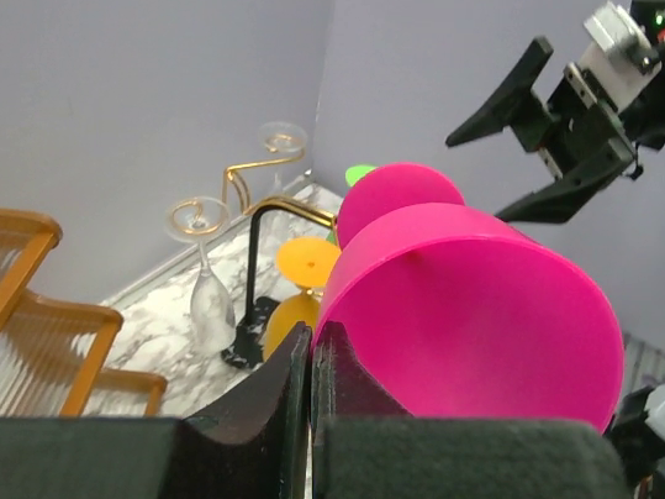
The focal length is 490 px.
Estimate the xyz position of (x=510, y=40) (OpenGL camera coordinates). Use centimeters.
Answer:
(28.6, 33.6, -78.4)

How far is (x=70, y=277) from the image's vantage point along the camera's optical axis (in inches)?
28.49

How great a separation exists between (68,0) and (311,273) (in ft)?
1.317

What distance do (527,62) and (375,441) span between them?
0.474 m

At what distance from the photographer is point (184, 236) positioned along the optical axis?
0.502 metres

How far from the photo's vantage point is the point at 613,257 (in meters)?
0.844

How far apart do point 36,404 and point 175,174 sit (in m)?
0.395

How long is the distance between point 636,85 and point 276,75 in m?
0.650

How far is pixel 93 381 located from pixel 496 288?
48.8cm

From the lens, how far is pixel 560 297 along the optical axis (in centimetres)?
14.8

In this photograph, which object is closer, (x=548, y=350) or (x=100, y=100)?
(x=548, y=350)

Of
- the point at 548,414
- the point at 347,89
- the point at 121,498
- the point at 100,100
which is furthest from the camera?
the point at 347,89

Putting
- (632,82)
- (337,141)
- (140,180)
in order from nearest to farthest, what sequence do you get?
(632,82), (140,180), (337,141)

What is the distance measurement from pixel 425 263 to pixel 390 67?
2.664 ft

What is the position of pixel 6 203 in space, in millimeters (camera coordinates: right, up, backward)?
(-394, 56, -589)

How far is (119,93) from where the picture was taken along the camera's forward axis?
647 millimetres

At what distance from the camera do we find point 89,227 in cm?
71.0

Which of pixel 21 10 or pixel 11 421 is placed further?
pixel 21 10

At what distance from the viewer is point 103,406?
65.9 centimetres

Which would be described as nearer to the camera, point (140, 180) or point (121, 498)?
point (121, 498)

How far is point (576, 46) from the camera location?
2.407ft

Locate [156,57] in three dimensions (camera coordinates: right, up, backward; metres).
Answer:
(-0.239, 0.260, -0.668)

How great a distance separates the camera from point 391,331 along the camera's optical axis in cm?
19.1
